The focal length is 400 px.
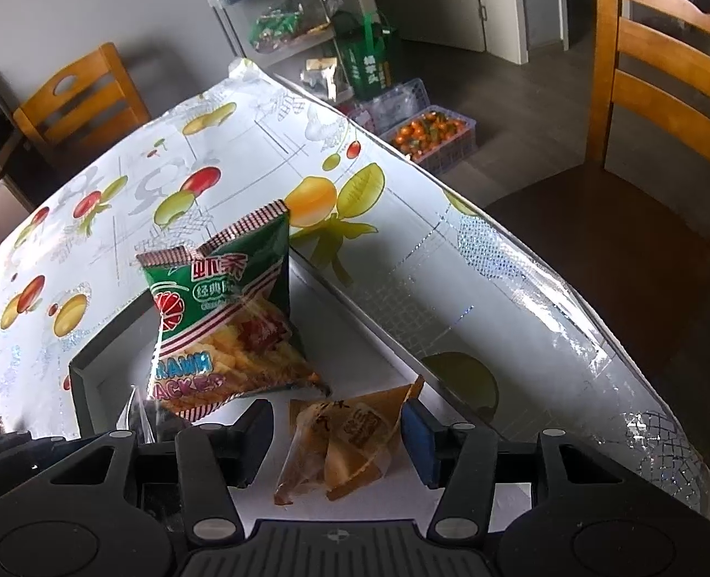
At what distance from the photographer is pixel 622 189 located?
67.6cm

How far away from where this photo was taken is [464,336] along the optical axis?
0.728ft

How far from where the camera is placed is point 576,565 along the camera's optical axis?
0.139 ft

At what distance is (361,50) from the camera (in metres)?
1.316

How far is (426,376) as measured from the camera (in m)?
0.184

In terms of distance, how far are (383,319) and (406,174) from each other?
0.354ft

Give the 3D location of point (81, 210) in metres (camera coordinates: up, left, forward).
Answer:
(0.118, 0.394, 0.488)

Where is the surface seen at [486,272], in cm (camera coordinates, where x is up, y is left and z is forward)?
(1.0, -7.7, 23.1)

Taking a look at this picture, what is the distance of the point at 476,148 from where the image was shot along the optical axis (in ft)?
4.957

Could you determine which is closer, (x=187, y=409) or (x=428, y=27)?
(x=187, y=409)

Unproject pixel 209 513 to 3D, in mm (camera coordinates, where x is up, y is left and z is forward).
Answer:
(-37, 24, 56)

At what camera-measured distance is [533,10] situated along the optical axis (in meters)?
1.703

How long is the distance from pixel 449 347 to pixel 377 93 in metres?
1.468

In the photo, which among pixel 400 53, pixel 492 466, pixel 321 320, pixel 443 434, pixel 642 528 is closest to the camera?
pixel 642 528

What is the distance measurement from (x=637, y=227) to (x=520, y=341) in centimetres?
61.4

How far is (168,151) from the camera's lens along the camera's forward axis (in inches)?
19.63

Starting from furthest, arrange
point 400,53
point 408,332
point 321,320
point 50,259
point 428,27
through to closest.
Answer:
point 428,27 > point 400,53 > point 50,259 > point 321,320 > point 408,332

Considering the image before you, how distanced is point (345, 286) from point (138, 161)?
433 mm

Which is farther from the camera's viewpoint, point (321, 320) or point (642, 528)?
point (321, 320)

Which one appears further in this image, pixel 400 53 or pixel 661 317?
pixel 400 53

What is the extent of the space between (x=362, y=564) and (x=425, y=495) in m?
0.150

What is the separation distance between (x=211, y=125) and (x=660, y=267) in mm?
741

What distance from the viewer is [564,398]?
0.586 feet
